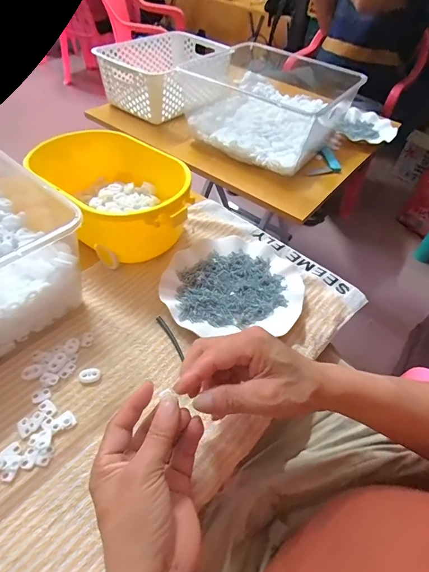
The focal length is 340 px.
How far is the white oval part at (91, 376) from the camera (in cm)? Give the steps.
Endpoints: (77, 376), (101, 376)
Physical size ~ 2.6 cm
Size in pixels = 101 - 77 = 24 px
Depth = focal length * physical size / size in pixels = 340 * 2.6 / 24 = 36.8 cm
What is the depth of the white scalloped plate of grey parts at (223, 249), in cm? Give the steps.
Endpoints: (158, 286), (304, 286)
Physical size ~ 20.0 cm
Size in pixels = 304 - 158 = 146 px
Depth = focal length * physical size / size in pixels = 340 * 20.0 / 146 = 46.6 cm
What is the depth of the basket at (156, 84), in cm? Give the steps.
Endpoints: (92, 50), (227, 49)
Physical size ~ 33.6 cm
Size in pixels = sqrt((227 - 92)**2 + (50 - 49)**2) = 135 px
Depth = focal length * physical size / size in pixels = 340 * 33.6 / 135 = 84.6 cm
